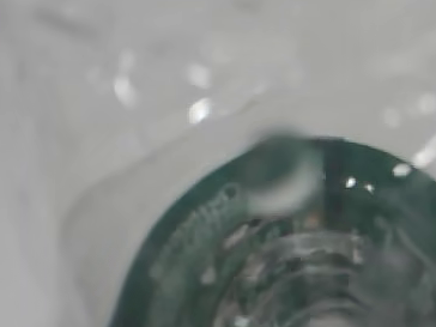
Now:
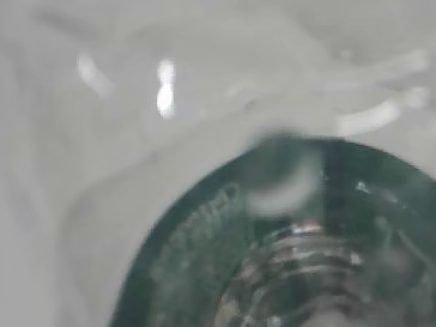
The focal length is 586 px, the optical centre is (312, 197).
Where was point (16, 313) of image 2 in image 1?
out of view
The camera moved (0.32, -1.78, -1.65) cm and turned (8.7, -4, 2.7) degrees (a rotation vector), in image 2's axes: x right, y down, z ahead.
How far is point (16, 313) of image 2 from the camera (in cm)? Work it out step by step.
Match in image 1: out of view, so can't triangulate
Estimated depth: about 26.4 cm
